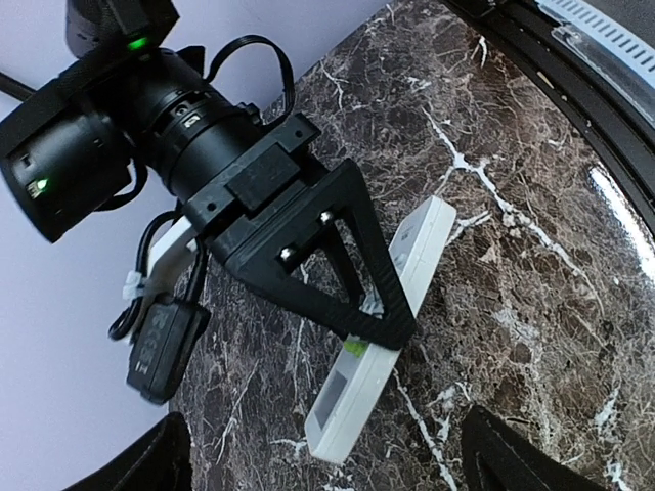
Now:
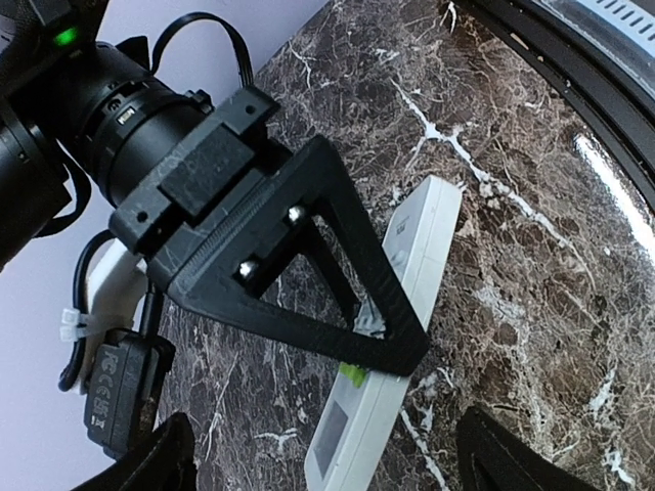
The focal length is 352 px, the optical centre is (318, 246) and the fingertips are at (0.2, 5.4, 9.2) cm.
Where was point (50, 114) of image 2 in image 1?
[119, 107]
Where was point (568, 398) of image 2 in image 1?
[575, 413]
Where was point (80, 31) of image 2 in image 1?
[150, 39]
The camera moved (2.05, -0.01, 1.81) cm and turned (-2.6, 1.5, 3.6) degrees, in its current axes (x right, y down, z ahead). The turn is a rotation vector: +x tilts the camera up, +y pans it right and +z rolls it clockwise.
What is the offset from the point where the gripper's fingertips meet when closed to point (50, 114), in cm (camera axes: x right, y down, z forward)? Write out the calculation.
In image 1: (119, 107)
Lens distortion: too large to triangulate
Depth by eye ≈ 12.3 cm
Right of the camera ≈ -12.6 cm
Down from the camera ≈ -6.2 cm
Offset = (right, down, depth) - fingertips = (-12.6, -6.2, 12.3) - (0.2, 5.4, 9.2) = (-12.8, -11.6, 3.1) cm
If I closed now, would that point be between the fingertips? no
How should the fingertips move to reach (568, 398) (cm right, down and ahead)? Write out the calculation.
In image 1: (575, 413)
Lens distortion: too large to triangulate
Depth by eye ≈ 16.3 cm
Right of the camera ≈ 15.3 cm
Down from the camera ≈ 9.3 cm
Offset = (right, down, depth) - fingertips = (15.3, 9.3, 16.3) - (0.2, 5.4, 9.2) = (15.1, 3.9, 7.1) cm
If I closed now, would that point be between the fingertips? no
